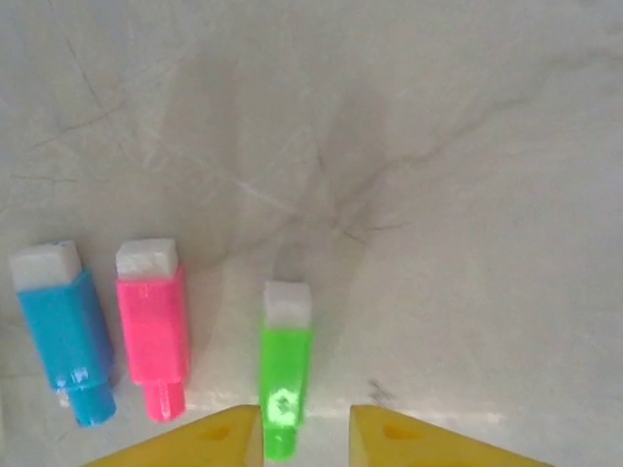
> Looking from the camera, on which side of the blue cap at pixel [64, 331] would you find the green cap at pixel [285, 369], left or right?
Right
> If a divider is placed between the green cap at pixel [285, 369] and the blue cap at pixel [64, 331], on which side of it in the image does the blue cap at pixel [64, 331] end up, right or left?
Left
